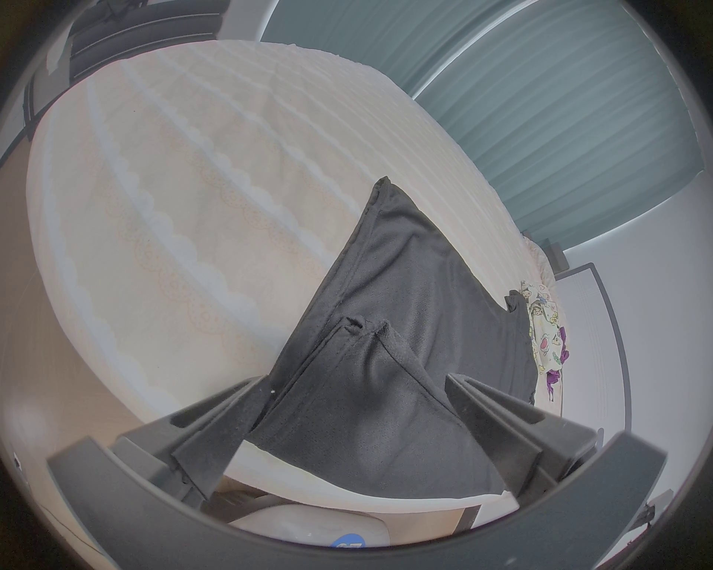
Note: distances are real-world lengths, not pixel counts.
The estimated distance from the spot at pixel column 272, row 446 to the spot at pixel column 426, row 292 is 20.2 cm.
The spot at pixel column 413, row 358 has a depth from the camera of 17.0 cm.
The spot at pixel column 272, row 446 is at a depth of 9.1 cm.
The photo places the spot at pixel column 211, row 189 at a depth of 12.5 cm.
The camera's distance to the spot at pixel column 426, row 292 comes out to 21.5 cm.
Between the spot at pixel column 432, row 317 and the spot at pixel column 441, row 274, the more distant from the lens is the spot at pixel column 441, row 274.
